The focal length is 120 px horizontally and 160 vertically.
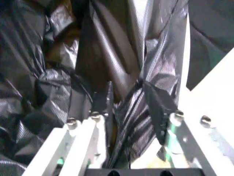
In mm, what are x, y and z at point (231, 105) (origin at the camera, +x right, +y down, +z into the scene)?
(406, 45, 406)

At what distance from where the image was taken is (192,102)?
45.8cm

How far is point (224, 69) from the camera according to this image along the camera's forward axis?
359 millimetres

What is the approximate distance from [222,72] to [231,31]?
130mm

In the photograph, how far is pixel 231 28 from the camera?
27.1cm

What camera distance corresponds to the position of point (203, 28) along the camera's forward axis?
0.300m

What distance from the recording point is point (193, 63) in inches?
13.64

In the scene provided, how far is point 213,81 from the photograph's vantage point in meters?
0.390

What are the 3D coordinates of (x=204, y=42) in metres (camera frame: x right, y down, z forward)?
(0.238, -0.092, 0.310)

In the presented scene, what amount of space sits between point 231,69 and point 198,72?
0.341 ft

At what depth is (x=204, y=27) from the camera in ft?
0.980

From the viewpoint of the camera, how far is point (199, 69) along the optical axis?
34.5 centimetres
